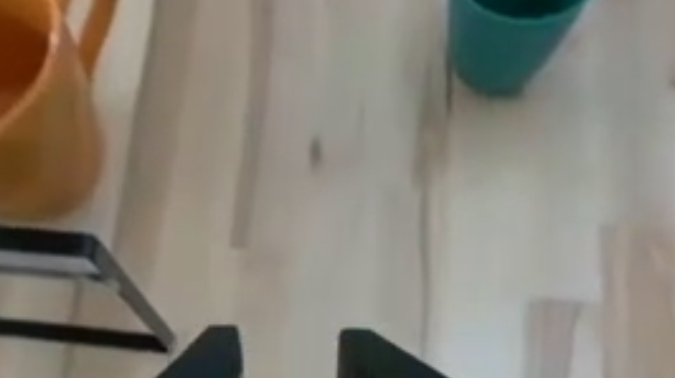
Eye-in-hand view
<question>please estimate depth for point column 554, row 196
Answer in a sentence.</question>
<answer>In camera coordinates, point column 554, row 196 has a depth of 55.0 centimeters.</answer>
<question>please estimate depth for point column 536, row 189
Answer in a sentence.</question>
<answer>In camera coordinates, point column 536, row 189 has a depth of 55.3 centimeters.</answer>
<question>please estimate depth for point column 290, row 361
Answer in a sentence.</question>
<answer>In camera coordinates, point column 290, row 361 has a depth of 50.3 centimeters.</answer>
